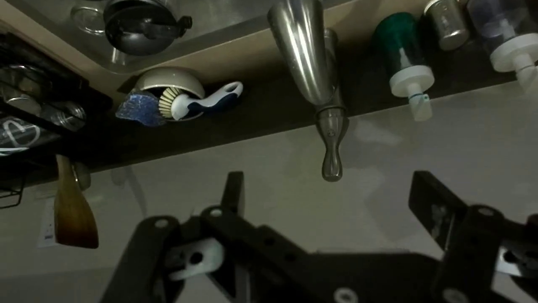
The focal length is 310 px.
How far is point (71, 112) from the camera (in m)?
0.55
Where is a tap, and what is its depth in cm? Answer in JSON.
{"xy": [307, 41], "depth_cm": 27.8}
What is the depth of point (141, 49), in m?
0.49
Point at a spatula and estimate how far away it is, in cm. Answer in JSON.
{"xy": [75, 226], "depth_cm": 48.2}
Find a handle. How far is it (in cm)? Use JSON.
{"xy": [223, 99], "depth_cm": 56.0}
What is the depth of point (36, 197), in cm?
77.2
